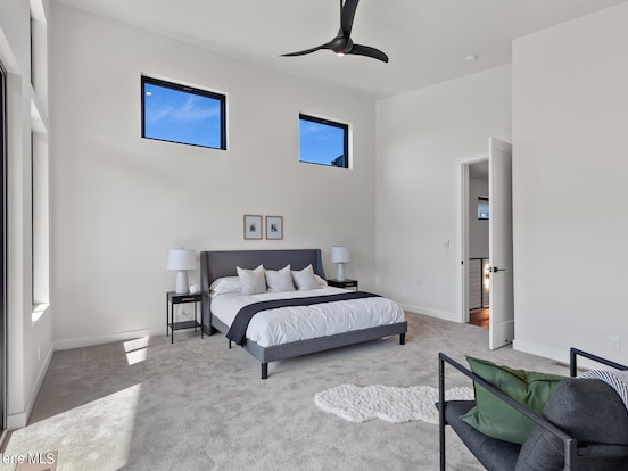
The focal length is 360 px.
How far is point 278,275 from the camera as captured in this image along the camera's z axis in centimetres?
489

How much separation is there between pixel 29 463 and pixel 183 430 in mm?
836

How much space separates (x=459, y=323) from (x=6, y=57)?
570cm

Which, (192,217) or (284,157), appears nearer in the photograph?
(192,217)

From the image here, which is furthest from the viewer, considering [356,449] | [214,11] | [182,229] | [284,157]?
[284,157]

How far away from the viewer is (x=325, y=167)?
611 cm

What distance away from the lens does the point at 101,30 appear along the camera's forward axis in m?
4.13

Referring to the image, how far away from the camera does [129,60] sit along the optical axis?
4.31m

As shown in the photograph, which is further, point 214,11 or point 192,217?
point 192,217

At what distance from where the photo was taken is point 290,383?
3.11m

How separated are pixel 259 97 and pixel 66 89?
2460 millimetres

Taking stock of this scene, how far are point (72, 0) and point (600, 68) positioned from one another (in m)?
5.56

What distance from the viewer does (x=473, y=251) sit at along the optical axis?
7040mm

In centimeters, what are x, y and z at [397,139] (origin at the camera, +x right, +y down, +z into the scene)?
(148, -171, 639)

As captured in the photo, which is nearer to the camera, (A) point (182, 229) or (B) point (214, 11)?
(B) point (214, 11)

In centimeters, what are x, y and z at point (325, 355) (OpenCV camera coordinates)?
(12, 130, 385)

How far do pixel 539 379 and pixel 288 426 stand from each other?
166 centimetres

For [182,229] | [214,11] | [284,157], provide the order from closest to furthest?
[214,11] → [182,229] → [284,157]

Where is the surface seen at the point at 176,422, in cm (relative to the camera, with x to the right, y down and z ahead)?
(-95, 129, 243)

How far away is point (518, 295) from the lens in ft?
13.8

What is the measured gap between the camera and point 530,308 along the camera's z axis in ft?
13.5

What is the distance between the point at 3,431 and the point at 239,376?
1.67 metres

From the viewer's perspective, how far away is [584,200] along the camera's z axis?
374 cm
